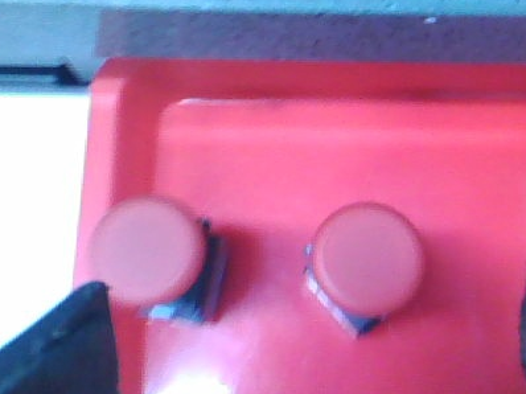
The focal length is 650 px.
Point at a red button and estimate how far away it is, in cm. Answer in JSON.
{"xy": [148, 242], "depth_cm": 21.3}
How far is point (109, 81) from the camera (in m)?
0.284
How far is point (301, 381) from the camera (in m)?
0.271
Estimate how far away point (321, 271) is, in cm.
21.3
